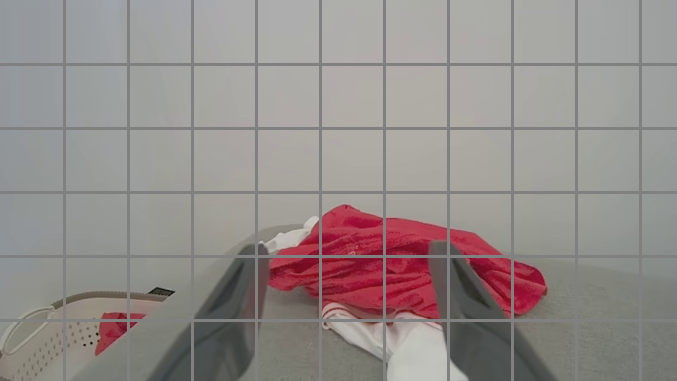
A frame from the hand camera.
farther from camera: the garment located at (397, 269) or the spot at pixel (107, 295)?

spot at pixel (107, 295)

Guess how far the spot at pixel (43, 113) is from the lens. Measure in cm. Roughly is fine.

64

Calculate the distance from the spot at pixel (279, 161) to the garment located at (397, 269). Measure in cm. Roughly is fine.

45

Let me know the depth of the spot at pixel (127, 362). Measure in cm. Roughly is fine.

34

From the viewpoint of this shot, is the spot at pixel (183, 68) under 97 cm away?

yes

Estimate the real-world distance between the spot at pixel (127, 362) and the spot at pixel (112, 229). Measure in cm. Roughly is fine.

56

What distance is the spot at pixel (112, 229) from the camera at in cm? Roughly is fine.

82

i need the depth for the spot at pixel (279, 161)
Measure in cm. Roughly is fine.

74

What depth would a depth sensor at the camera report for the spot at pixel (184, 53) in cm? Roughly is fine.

71

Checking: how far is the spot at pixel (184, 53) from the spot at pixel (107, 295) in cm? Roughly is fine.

47

